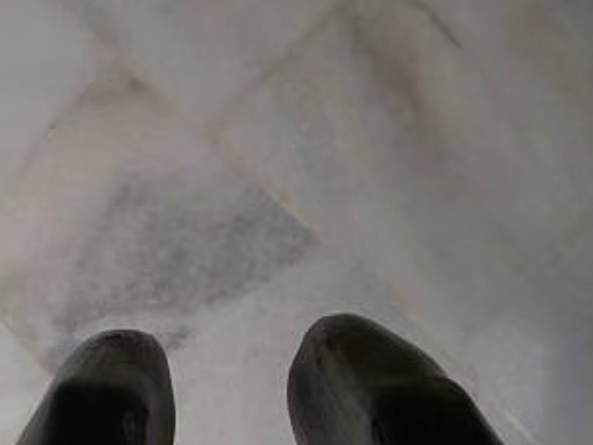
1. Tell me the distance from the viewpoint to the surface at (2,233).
approx. 72.5 centimeters
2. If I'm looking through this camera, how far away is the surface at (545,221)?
approx. 69.8 centimeters
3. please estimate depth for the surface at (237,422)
approx. 67.5 centimeters
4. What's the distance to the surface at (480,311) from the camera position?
approx. 68.4 centimeters
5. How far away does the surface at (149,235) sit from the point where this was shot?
approx. 71.4 centimeters
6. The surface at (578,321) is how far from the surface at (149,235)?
approx. 36.9 centimeters
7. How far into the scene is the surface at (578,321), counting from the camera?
approx. 67.9 centimeters
